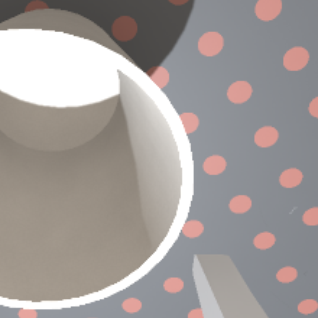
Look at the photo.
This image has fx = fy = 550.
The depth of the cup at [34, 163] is 0.214 meters.
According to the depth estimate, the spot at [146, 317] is 0.275 meters from the camera.
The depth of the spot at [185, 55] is 0.215 meters.
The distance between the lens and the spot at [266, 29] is 0.215 meters.
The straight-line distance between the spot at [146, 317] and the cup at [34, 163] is 0.107 meters.
